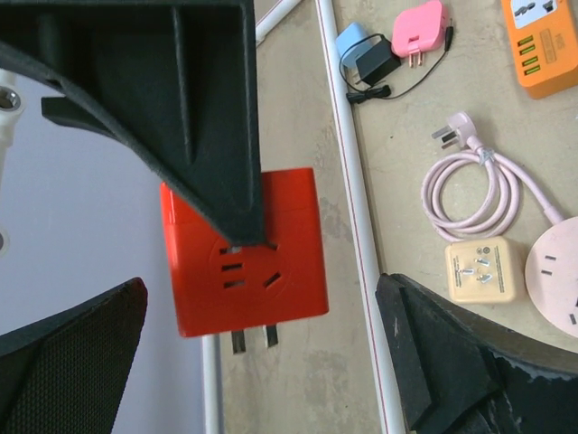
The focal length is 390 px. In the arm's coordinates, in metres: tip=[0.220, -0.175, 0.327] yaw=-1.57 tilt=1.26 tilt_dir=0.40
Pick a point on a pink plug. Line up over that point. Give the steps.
Pink plug: pixel (420, 22)
Going straight down, the gripper lands at: (268, 284)
Error right in the picture ≈ -0.084 m, after correcting for the viewing angle (in raw pixels, the point is right of the landing spot)
Error up in the picture ≈ 0.329 m
Picture right, in the arm's axes = (cos(yaw), sin(yaw)) = (cos(-1.57), sin(-1.57)) = (0.001, -1.000)
Picture up, in the arm's axes = (-sin(yaw), cos(yaw)) = (1.000, 0.001)
Move = error right · picture right + error up · picture up = -0.084 · (0.001, -1.000) + 0.329 · (1.000, 0.001) = (0.329, 0.084) m
Target = tip + move = (0.220, -0.175) + (0.329, 0.084) = (0.549, -0.091) m
Length of the move = √(0.329² + 0.084²) = 0.340 m
Lined up before moving (within 0.02 m)? 0.340 ≥ 0.02, so no
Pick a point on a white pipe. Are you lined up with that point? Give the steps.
White pipe: pixel (391, 415)
Going straight down, the gripper lands at: (268, 284)
Error right in the picture ≈ -0.156 m, after correcting for the viewing angle (in raw pixels, the point is right of the landing spot)
Error up in the picture ≈ -0.121 m
Picture right, in the arm's axes = (cos(yaw), sin(yaw)) = (cos(-1.57), sin(-1.57)) = (0.001, -1.000)
Picture up, in the arm's axes = (-sin(yaw), cos(yaw)) = (1.000, 0.001)
Move = error right · picture right + error up · picture up = -0.156 · (0.001, -1.000) + (-0.121) · (1.000, 0.001) = (-0.121, 0.156) m
Target = tip + move = (0.220, -0.175) + (-0.121, 0.156) = (0.099, -0.019) m
Length of the move = √((-0.121)² + 0.156²) = 0.197 m
Lined up (within 0.02 m)? 0.197 ≥ 0.02, so no
